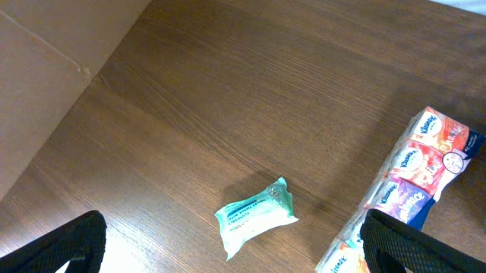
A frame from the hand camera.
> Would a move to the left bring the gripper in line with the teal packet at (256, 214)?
Nope
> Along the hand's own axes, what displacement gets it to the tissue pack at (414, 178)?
Right 211 mm, down 106 mm, forward 178 mm
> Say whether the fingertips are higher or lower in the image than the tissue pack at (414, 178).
Lower
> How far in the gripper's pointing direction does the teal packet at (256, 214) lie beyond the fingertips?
184 mm
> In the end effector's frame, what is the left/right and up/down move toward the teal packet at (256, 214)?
Right 17 mm, down 171 mm
